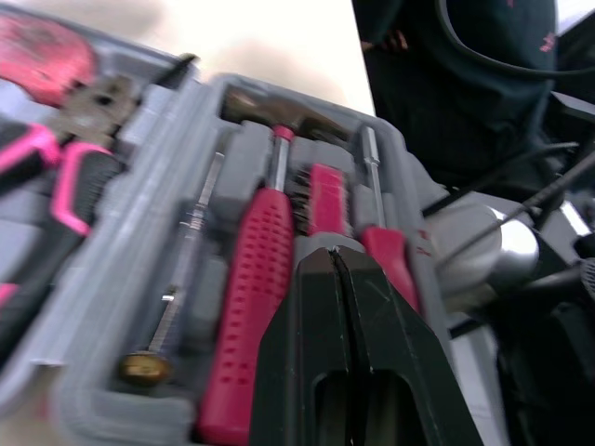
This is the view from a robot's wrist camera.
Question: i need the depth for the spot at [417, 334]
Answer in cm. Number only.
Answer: 6.2

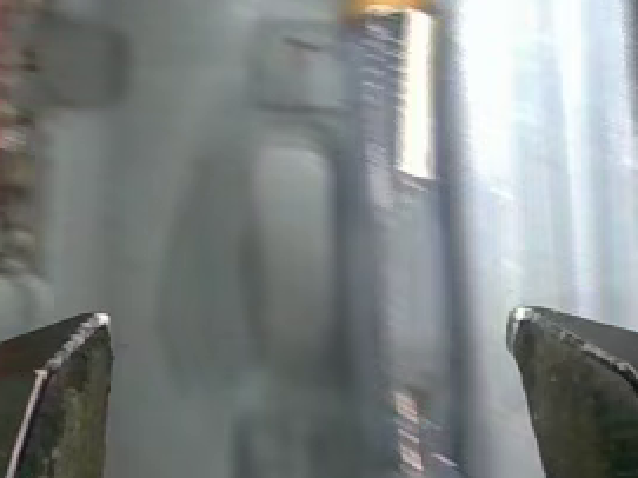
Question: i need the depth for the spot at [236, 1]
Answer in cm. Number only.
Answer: 12.0

